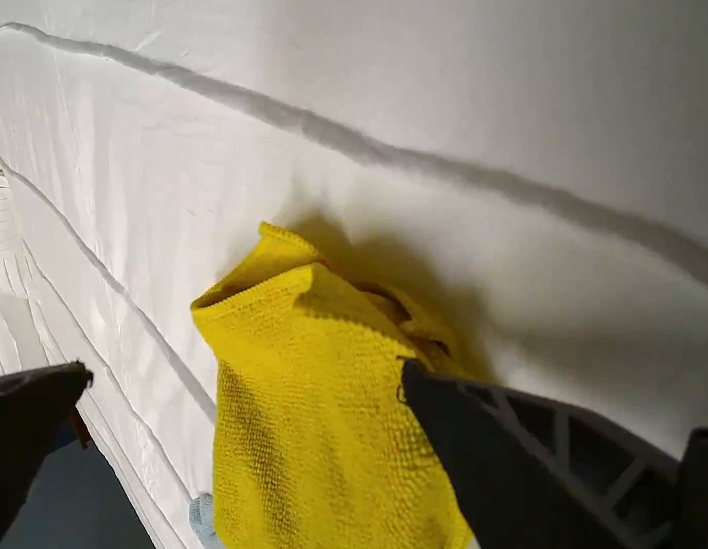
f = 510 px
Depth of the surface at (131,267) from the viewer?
36.6 cm

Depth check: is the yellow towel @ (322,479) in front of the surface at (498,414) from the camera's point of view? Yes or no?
no

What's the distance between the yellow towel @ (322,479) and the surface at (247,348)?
5.5 cm

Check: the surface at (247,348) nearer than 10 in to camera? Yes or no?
yes

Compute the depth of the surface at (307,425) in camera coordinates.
16.8 cm

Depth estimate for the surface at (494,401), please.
9.8 cm

